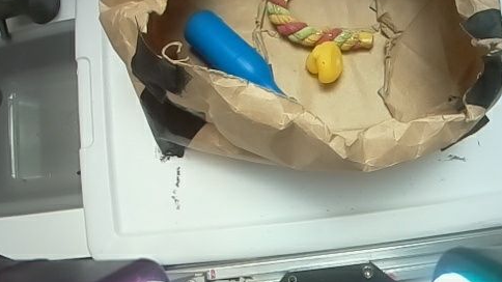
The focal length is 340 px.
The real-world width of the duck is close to 3 cm.
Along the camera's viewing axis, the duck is 28 cm out.
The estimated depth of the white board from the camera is 30 cm.
